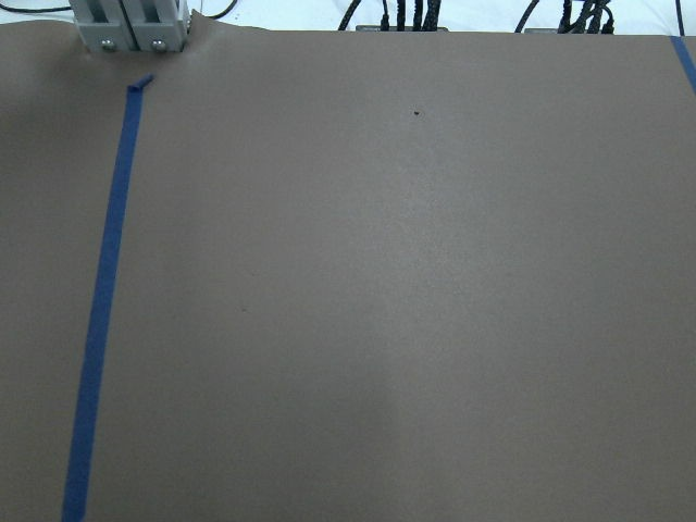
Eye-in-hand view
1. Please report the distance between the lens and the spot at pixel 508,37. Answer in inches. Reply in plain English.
In camera coordinates, the spot at pixel 508,37 has a depth of 15.0 inches.
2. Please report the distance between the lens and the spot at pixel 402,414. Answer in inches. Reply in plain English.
In camera coordinates, the spot at pixel 402,414 has a depth of 9.9 inches.
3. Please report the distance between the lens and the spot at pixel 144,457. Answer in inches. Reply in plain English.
In camera coordinates, the spot at pixel 144,457 has a depth of 9.2 inches.
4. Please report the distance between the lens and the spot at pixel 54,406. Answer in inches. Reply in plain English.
In camera coordinates, the spot at pixel 54,406 has a depth of 9.4 inches.
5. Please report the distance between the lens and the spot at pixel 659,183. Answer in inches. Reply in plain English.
In camera coordinates, the spot at pixel 659,183 has a depth of 13.0 inches.
